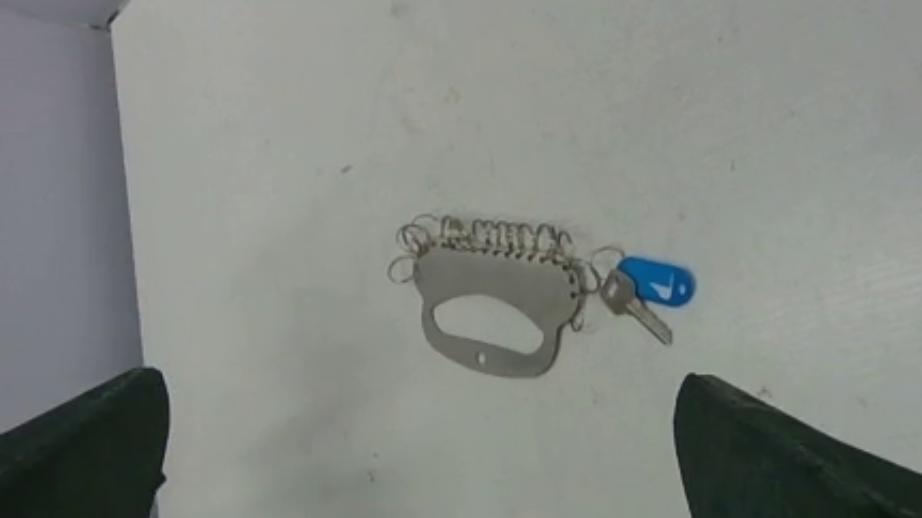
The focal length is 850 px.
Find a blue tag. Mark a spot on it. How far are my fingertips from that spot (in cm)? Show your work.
Where the fingertips would meet: pixel (419, 381), depth ~ 14.9 cm
Blue tag: pixel (662, 283), depth ~ 46.0 cm
Ahead = object depth - fingertip depth = 46.0 - 14.9 = 31.1 cm
Right of the fingertips ~ 12.6 cm
Down from the fingertips ~ -1.4 cm
Distance = sqrt(ahead**2 + right**2 + down**2) = sqrt(31.1**2 + 12.6**2 + (-1.4)**2) = 33.6 cm
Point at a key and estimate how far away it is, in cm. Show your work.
Pixel: (619, 290)
Opposite edges: (605, 278), (670, 343)
Size in pixels = sqrt((670 - 605)**2 + (343 - 278)**2) = 92 px
Actual size ~ 5.3 cm
Distance from the camera = focal length * actual size / size in pixels = 850 * 5.3 / 92 = 49.0 cm
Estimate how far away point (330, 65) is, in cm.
69.4
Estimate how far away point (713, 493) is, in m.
0.128
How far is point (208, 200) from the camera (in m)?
0.833
